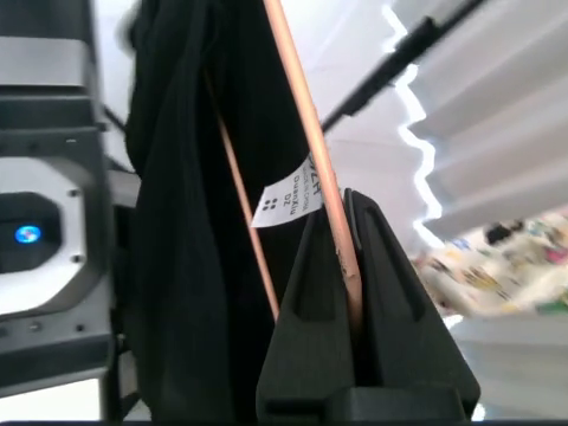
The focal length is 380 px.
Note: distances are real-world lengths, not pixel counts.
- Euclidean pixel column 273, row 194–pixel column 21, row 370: 12.4 inches
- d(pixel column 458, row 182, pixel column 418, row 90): 17.1 inches
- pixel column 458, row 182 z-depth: 59.2 inches
